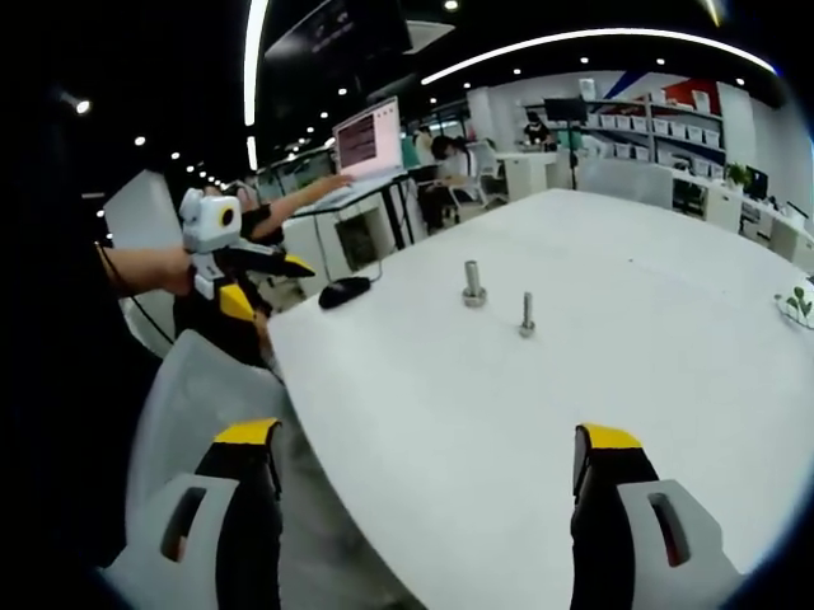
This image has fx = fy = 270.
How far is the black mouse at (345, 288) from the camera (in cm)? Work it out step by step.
Physical size ≈ 10.4 cm
Endpoints: (319, 302), (367, 278)
Size in the image = √((367 - 319)² + (302 - 278)²) = 54 px
Distance from the camera = focal length · physical size / size in the image = 270 · 10.4 / 54 = 52.0 cm
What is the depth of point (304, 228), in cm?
184.0
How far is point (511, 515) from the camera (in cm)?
15.3
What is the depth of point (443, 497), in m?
0.181
